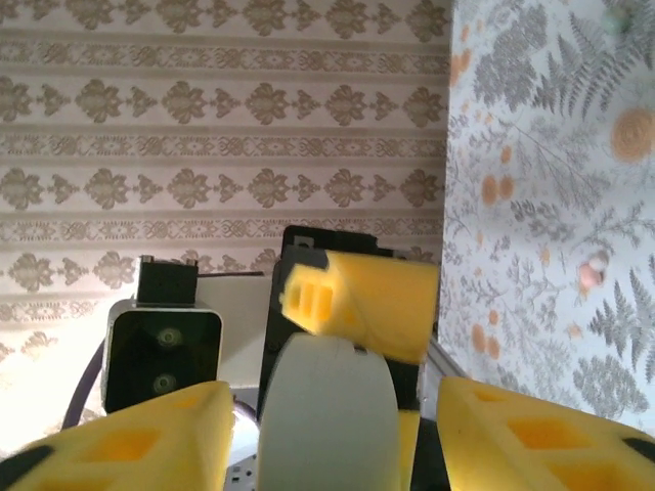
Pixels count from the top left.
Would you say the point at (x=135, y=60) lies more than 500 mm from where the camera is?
yes
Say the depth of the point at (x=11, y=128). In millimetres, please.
About 635 mm.
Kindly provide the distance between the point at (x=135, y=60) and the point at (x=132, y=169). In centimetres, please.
Around 17.4 cm, point to point.
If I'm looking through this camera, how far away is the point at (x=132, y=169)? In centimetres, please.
Its depth is about 66.8 cm.
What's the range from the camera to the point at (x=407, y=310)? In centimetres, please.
About 10.6 cm.
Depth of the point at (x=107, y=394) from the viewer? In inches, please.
Its depth is about 5.7 in.
